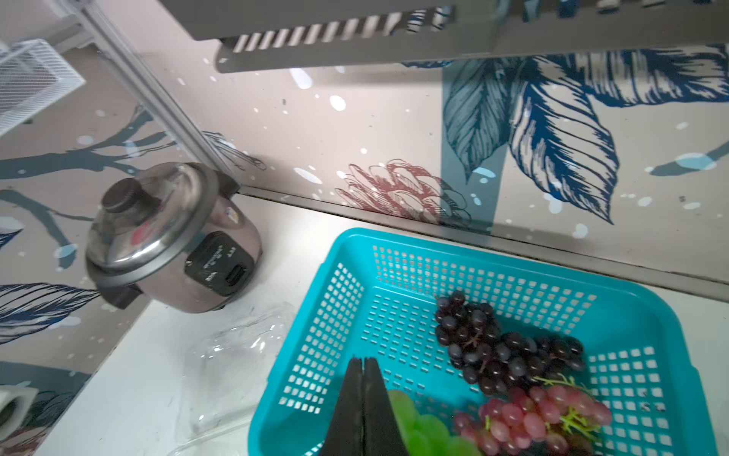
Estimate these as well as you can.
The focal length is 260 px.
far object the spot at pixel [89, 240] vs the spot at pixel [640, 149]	spot at pixel [89, 240]
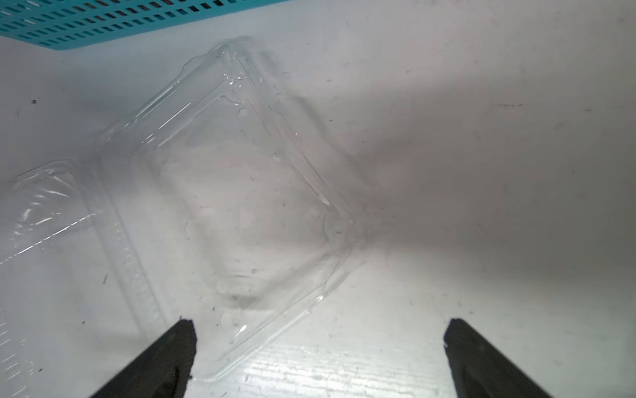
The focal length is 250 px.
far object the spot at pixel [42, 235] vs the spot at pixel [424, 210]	spot at pixel [42, 235]
